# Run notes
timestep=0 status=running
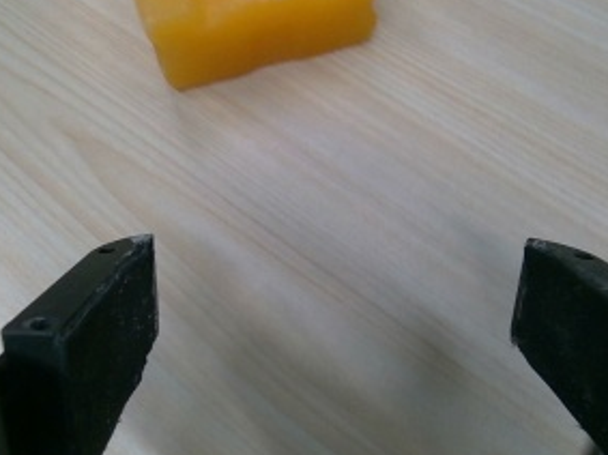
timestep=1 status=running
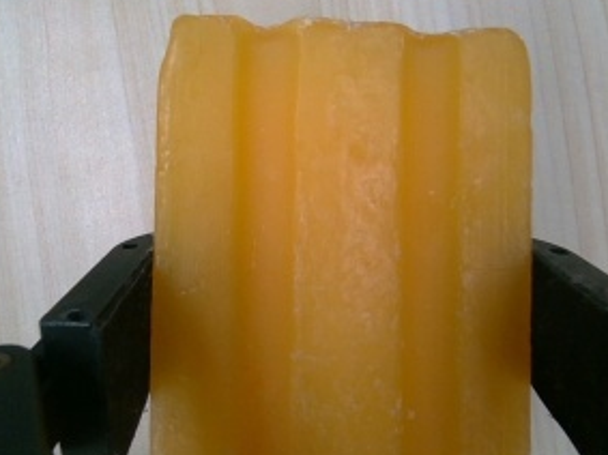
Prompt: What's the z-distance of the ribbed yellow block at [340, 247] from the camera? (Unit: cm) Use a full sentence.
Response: The photo places the ribbed yellow block at [340, 247] at a depth of 7.6 cm.

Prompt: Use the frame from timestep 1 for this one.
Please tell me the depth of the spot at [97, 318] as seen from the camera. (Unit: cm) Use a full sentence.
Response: The depth of the spot at [97, 318] is 6.4 cm.

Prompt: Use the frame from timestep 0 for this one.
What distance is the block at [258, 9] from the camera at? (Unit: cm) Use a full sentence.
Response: Seen from the camera, the block at [258, 9] lies at a depth of 12.7 cm.

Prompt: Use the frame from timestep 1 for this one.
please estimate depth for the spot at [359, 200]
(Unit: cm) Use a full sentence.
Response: The distance from the camera to the spot at [359, 200] is 7.6 cm.

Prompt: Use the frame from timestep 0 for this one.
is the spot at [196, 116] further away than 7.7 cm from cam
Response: Yes.

